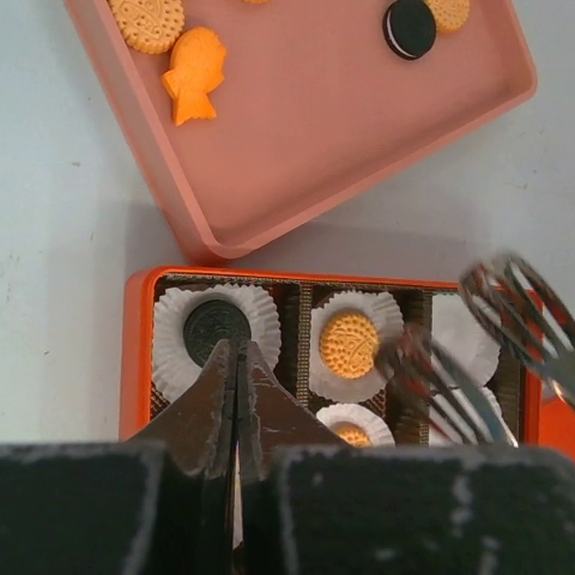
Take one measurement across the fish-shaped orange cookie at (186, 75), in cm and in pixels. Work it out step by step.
True size ~ 3.8 cm
Endpoints: (165, 74), (223, 79)
Apparent size = sqrt((223 - 165)**2 + (79 - 74)**2) = 58 px
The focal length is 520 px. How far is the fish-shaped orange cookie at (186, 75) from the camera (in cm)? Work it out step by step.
Depth = focal length * true size / apparent size = 520 * 3.8 / 58 = 34.1 cm
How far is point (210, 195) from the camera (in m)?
0.345
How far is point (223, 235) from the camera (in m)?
0.347
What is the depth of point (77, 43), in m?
0.321
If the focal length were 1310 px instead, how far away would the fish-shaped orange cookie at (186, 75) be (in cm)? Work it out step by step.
Depth = focal length * true size / apparent size = 1310 * 3.8 / 58 = 85.8 cm
